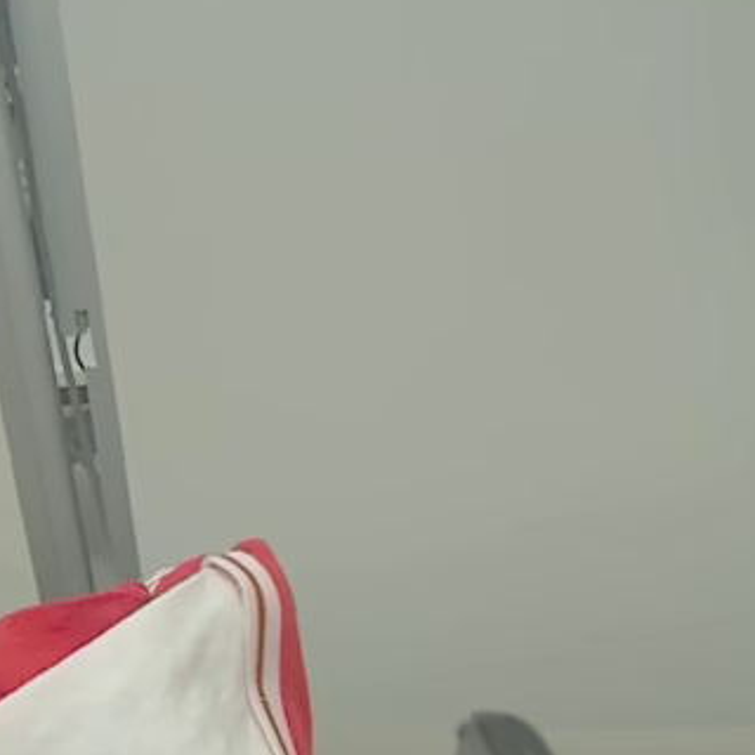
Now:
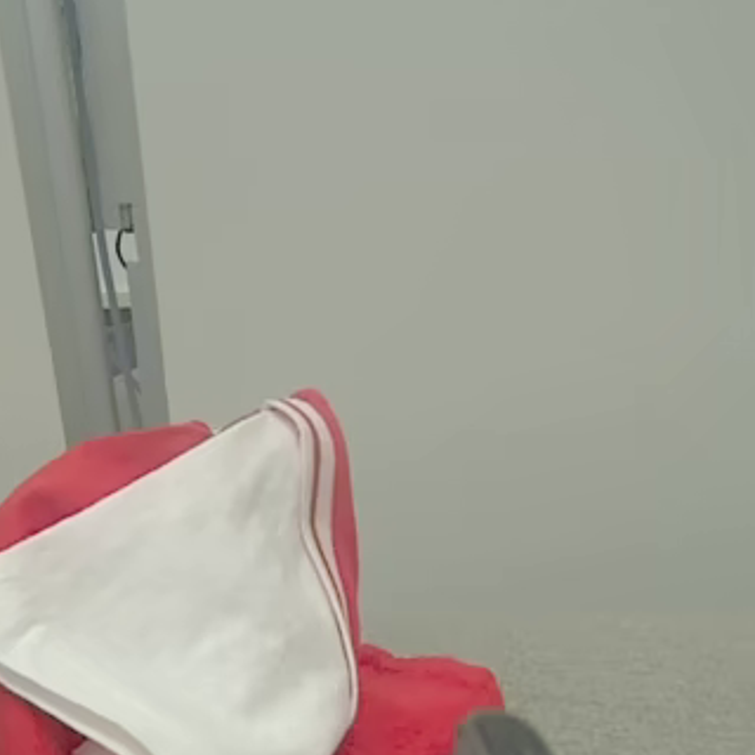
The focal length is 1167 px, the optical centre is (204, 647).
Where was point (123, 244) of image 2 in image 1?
[80, 345]
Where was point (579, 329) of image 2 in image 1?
[542, 421]
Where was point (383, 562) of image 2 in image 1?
[355, 658]
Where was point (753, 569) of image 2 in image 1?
[731, 656]
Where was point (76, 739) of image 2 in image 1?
out of view
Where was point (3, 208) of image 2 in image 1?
out of view
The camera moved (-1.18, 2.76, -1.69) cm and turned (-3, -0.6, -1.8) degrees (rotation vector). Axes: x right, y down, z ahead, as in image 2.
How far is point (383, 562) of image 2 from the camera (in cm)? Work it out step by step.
Match in image 1: (355, 658)
Lens distortion: small
Corrected for the turn = (355, 658) rotated by (3, 0.6, 1.8) degrees = (368, 602)
Shift in y = 602 - 562 = 40 px
Pixels from centre = 602 - 647 = -45 px
Depth = (focal length * move down - pixels from centre * move ahead) / shift = (1167 * 2.76 - (-45) * (-1.69)) / 40 = (3220.92 - 76.05) / 40 = 3144.87 / 40 = 78.6 cm
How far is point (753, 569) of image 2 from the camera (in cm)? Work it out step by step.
Match in image 1: (731, 656)
Lens distortion: small
Corrected for the turn = (731, 656) rotated by (3, 0.6, 1.8) degrees = (747, 612)
Shift in y = 612 - 569 = 43 px
Pixels from centre = 612 - 647 = -35 px
Depth = (focal length * move down - pixels from centre * move ahead) / shift = (1167 * 2.76 - (-35) * (-1.69)) / 43 = (3220.92 - 59.15) / 43 = 3161.77 / 43 = 73.5 cm
